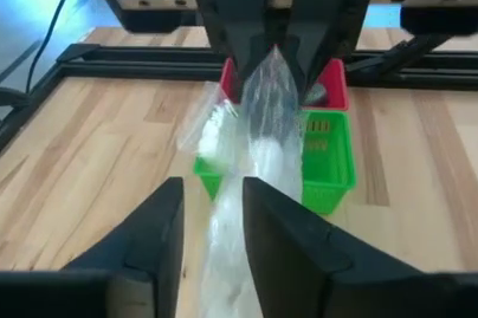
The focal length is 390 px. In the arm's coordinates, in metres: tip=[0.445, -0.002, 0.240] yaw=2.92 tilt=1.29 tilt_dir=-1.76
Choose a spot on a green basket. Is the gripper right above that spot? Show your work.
Green basket: at (321, 189)
Going straight down, the gripper lands: below the picture
Gap right in the picture ≈ 0.094 m
Gap up in the picture ≈ 0.177 m
Picture right, in the arm's axes = (cos(yaw), sin(yaw)) = (cos(2.92), sin(2.92)) = (-0.976, 0.220)
Picture up, in the arm's axes = (-sin(yaw), cos(yaw)) = (-0.220, -0.976)
Move = gap right × picture right + gap up × picture up = 0.094 × (-0.976, 0.220) + 0.177 × (-0.220, -0.976) = (-0.131, -0.152) m
Goal = tip + move = (0.445, -0.002) + (-0.131, -0.152) = (0.314, -0.154) m
Distance to move = √((-0.131)² + (-0.152)²) = 0.201 m
Lined up (within 0.02 m)? 0.201 ≥ 0.02, so no
